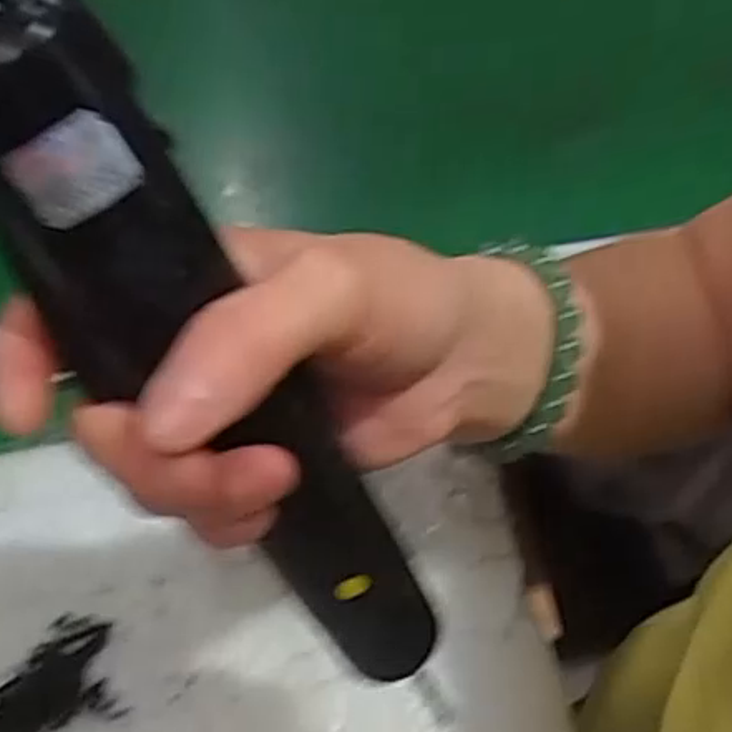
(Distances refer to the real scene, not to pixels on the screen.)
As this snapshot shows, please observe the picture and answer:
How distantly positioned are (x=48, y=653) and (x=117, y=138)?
0.795 feet

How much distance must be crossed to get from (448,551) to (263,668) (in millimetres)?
86

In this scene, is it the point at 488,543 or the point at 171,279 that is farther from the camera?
the point at 488,543

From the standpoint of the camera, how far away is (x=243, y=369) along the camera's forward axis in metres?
0.194

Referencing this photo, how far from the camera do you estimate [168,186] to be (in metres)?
0.194

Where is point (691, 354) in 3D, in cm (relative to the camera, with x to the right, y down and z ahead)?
(11.6, -0.4, 34.0)

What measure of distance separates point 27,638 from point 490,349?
0.220 m

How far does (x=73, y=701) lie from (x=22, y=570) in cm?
5.9

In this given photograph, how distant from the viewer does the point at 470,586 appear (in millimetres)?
372

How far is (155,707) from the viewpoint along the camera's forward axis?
34.6 centimetres

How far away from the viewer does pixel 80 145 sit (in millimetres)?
179

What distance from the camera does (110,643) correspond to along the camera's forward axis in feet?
1.178

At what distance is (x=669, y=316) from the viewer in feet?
1.097

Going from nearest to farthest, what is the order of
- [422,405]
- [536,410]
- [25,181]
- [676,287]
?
[25,181]
[422,405]
[536,410]
[676,287]

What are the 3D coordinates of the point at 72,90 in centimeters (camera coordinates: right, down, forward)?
(-5.8, -5.4, 18.5)

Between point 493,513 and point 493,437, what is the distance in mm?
107

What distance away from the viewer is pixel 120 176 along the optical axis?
184 mm

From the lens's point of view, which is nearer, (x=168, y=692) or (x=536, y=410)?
(x=536, y=410)

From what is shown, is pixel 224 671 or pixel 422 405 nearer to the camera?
pixel 422 405

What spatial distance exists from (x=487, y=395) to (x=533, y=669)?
0.446 feet

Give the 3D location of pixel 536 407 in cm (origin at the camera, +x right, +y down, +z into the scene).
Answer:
(5.3, 1.3, 29.6)

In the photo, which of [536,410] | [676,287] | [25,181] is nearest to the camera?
[25,181]

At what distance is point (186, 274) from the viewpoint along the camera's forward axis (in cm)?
20.1
